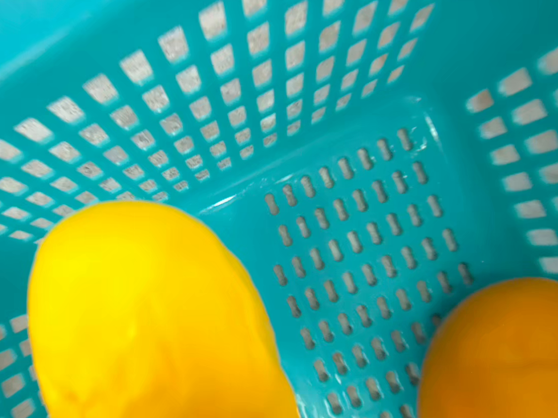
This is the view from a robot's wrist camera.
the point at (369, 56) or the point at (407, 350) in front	point at (369, 56)
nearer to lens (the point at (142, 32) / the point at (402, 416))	point at (142, 32)
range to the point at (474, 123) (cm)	16.9
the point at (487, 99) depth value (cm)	16.1
